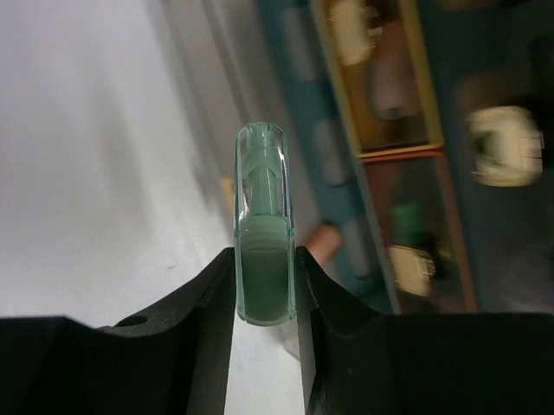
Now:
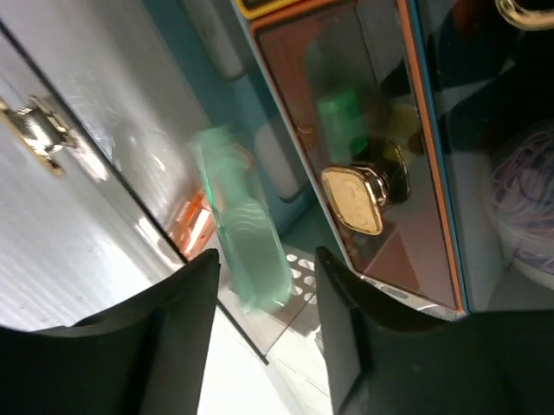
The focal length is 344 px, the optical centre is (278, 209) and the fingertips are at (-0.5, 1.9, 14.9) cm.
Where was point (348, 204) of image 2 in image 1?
[409, 274]
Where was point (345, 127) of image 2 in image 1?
[410, 224]
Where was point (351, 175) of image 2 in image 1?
[409, 252]
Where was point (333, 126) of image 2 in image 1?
[404, 223]
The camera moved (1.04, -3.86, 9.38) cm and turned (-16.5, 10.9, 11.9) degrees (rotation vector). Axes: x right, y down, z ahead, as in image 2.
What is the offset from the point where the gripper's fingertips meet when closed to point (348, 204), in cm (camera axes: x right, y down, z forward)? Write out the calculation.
Match in image 1: (409, 274)
Lens distortion: small
Corrected for the turn = (409, 274) rotated by (16.5, -10.9, -11.9) degrees = (338, 153)
Parallax in y = 153 - 204 = -51 px
Pixels from centre = 153 - 209 = -56 px
Depth = (focal length * move down - pixels from centre * move ahead) / parallax = (344 * (-3.86) - (-56) * 9.38) / (-51) = (-1327.84 - (-525.28)) / (-51) = -802.56 / (-51) = 15.7 cm
Right of the camera = (x - centre x) * depth / focal length = (348 - 278) * 15.7 / 344 = 3.2 cm
Down from the camera = (y - centre y) * depth / focal length = (204 - 209) * 15.7 / 344 = -0.2 cm
From the fingertips = (right, down, depth) - fingertips = (3.2, -0.2, 15.7) - (-0.5, 1.9, 14.9) = (3.7, -2.1, 0.8) cm
Between the fingers? no
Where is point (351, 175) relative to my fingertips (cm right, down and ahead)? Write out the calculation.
Match in image 1: (409, 252)
Lens distortion: small
Corrected for the turn = (409, 252) rotated by (16.5, -10.9, -11.9) degrees = (335, 133)
Parallax in y = 133 - 175 = -42 px
Pixels from centre = 133 - 209 = -76 px
Depth = (focal length * move down - pixels from centre * move ahead) / parallax = (344 * (-3.86) - (-76) * 9.38) / (-42) = (-1327.84 - (-712.88)) / (-42) = -614.96 / (-42) = 14.6 cm
Right of the camera = (x - centre x) * depth / focal length = (351 - 278) * 14.6 / 344 = 3.1 cm
Down from the camera = (y - centre y) * depth / focal length = (175 - 209) * 14.6 / 344 = -1.4 cm
From the fingertips = (right, down, depth) - fingertips = (3.1, -1.4, 14.6) - (-0.5, 1.9, 14.9) = (3.6, -3.3, -0.3) cm
Between the fingers? no
